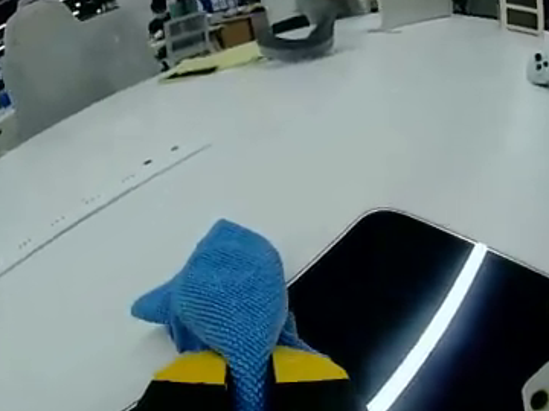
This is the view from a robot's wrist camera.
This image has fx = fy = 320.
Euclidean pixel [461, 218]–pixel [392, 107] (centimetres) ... 19.5
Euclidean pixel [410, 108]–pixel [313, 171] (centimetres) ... 16.2
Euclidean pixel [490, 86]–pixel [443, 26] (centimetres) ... 70.7
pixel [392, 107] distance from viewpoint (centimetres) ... 33.4
